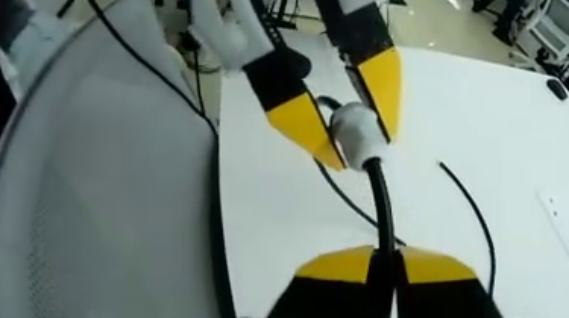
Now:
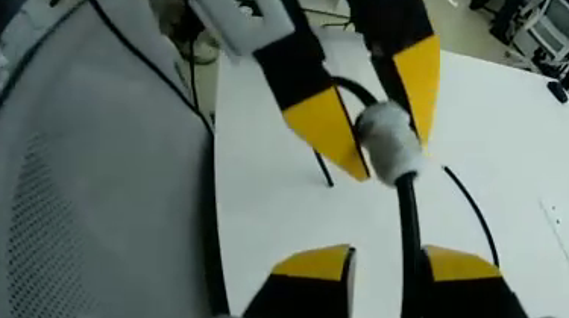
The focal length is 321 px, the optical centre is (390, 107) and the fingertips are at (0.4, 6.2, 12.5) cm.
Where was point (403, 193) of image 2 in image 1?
[374, 180]
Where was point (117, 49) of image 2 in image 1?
[127, 61]
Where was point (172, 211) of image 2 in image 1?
[179, 210]
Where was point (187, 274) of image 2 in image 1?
[194, 273]
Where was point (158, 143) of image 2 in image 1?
[165, 145]
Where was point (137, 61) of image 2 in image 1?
[146, 71]
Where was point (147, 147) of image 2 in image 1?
[157, 148]
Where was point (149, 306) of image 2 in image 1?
[159, 301]
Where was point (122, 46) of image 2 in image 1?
[131, 58]
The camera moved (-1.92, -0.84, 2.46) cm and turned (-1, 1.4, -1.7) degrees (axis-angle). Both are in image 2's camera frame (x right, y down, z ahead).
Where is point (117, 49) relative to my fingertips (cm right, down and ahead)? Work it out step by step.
Same point in image 1: (127, 61)
Lens distortion: too large to triangulate
Depth by eye ~ 18.5 cm
Right of the camera ~ -22.0 cm
Down from the camera ~ -4.7 cm
From the fingertips = (right, down, depth) - fingertips = (-22.0, -4.7, 18.5) - (0.4, 6.2, 12.5) = (-22.4, -10.9, 6.0) cm
Is that point where the fingertips would close? no
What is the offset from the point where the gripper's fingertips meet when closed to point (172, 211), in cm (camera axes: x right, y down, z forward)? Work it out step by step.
Same point in image 1: (179, 210)
Lens distortion: too large to triangulate
Depth by eye ~ 24.8 cm
Right of the camera ~ -21.3 cm
Down from the camera ~ 10.1 cm
From the fingertips = (right, down, depth) - fingertips = (-21.3, 10.1, 24.8) - (0.4, 6.2, 12.5) = (-21.7, 3.9, 12.3) cm
Is that point where the fingertips would close? no
